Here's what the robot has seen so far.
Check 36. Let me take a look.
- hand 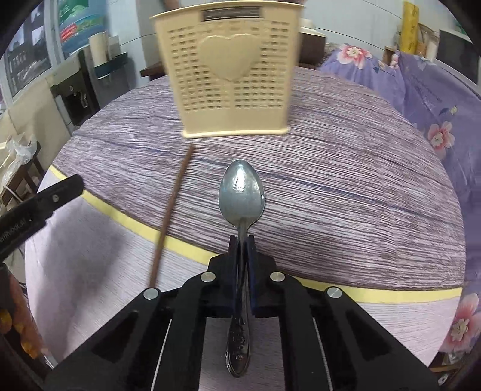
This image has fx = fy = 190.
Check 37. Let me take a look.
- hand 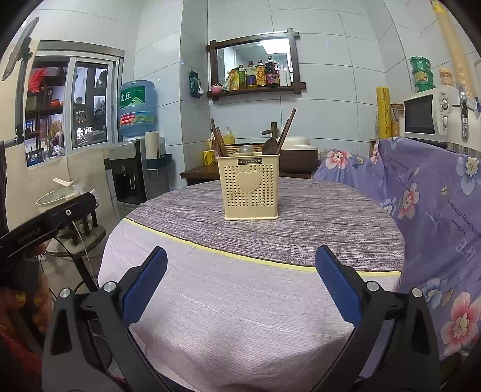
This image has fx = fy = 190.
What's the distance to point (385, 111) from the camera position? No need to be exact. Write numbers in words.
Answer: Eighty-two centimetres
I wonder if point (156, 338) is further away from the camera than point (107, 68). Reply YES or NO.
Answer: NO
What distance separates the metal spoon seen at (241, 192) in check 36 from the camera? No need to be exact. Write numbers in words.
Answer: Twelve centimetres
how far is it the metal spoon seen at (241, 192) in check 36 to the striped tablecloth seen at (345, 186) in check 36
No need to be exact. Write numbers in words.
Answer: Eleven centimetres
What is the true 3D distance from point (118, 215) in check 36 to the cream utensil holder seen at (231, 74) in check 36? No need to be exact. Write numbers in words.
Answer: Seventeen centimetres
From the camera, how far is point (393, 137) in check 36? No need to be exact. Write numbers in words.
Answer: Twenty-two centimetres
